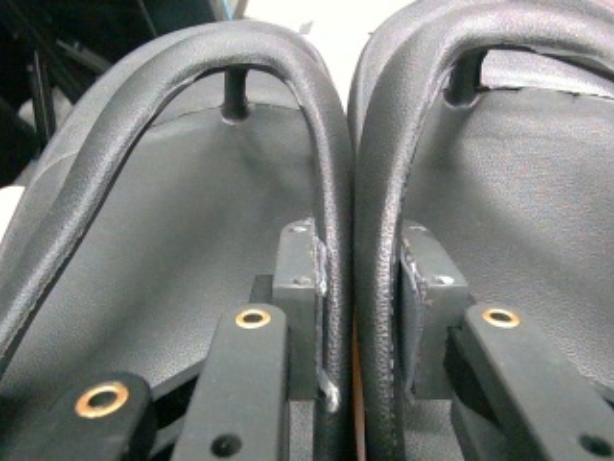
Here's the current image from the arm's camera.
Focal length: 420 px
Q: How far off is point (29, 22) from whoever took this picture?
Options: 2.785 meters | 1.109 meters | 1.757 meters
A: 1.109 meters
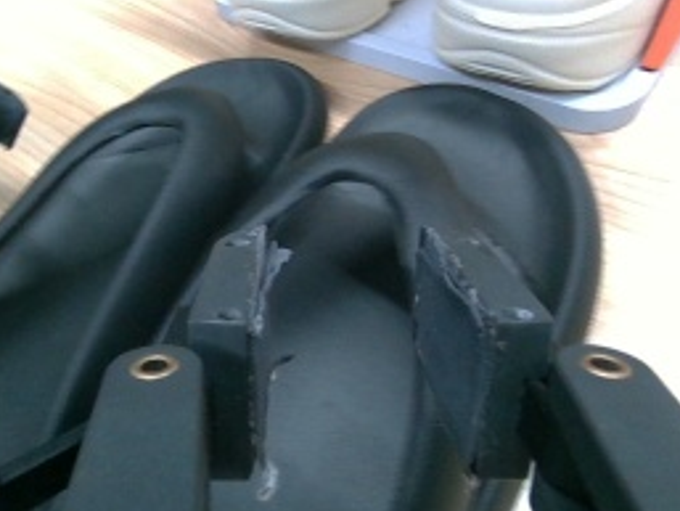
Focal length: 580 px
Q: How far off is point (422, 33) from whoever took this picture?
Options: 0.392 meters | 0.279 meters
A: 0.279 meters
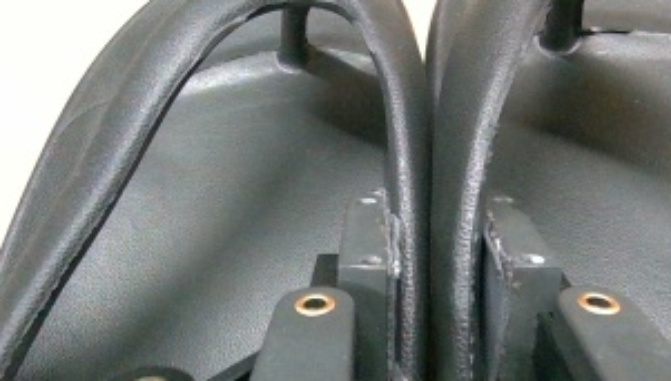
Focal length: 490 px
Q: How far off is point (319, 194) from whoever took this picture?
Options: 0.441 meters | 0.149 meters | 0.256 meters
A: 0.149 meters
